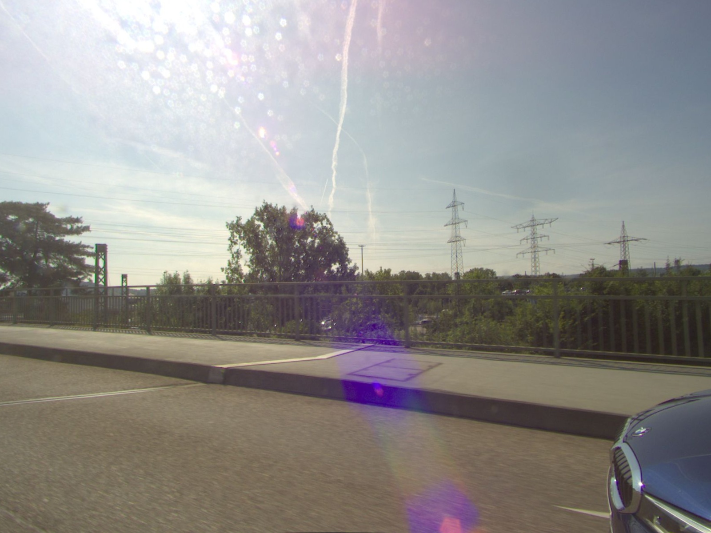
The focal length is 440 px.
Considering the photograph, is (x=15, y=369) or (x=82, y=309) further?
(x=82, y=309)

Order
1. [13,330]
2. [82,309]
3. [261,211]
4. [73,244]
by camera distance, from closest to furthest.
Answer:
[13,330], [82,309], [73,244], [261,211]

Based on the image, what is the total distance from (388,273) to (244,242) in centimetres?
2101

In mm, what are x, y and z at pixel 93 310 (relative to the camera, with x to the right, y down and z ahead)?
(-7998, 1293, 12860)

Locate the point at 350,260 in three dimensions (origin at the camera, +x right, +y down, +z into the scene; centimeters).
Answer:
(-74, -64, 5327)

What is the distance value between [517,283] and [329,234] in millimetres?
50468

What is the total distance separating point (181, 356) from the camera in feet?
23.0

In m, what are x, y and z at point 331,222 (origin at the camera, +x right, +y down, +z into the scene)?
(-3.26, -5.57, 57.21)

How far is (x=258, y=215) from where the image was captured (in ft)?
172

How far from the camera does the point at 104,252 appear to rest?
1635 cm

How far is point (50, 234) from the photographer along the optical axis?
3429cm

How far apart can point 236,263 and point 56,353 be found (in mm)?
45197

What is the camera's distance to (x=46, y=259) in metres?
37.4

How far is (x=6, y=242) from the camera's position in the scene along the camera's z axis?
29803 mm

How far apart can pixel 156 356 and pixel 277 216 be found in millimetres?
45838

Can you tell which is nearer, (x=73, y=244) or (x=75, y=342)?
(x=75, y=342)

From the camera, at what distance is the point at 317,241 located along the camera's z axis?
5794 centimetres

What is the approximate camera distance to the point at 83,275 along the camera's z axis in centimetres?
3524

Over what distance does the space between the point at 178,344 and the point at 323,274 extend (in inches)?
1696

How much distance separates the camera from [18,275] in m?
30.9

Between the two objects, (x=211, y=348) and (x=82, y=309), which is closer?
(x=211, y=348)

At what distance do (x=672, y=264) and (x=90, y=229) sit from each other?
40.8m

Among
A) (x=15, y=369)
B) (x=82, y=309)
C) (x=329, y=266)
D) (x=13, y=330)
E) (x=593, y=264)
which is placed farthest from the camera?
(x=329, y=266)
